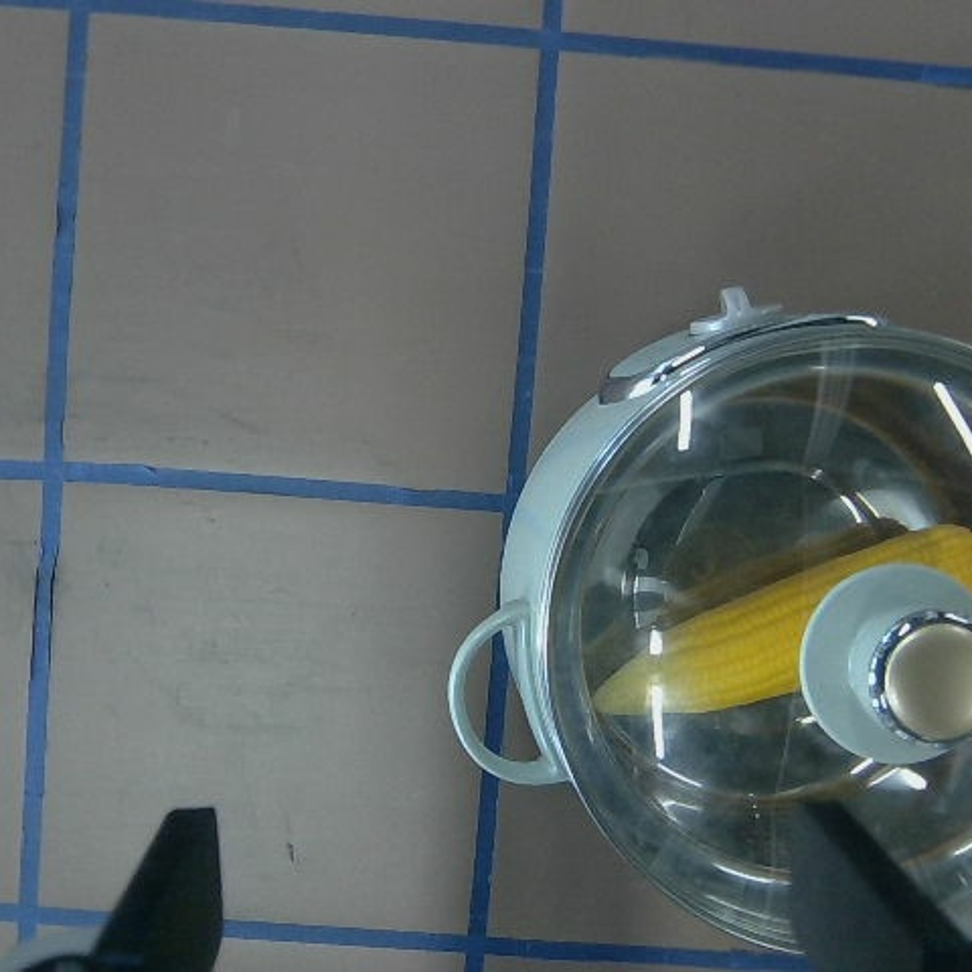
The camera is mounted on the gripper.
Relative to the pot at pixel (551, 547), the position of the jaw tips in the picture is lower.
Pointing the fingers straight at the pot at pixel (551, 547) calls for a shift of 3.6 cm to the right and 1.4 cm up.
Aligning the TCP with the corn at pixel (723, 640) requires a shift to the right.
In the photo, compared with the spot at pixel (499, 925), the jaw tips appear higher.
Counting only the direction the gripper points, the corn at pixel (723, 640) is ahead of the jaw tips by 24.6 cm.
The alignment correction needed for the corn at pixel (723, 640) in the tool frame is 11.8 cm to the right and 3.5 cm down.
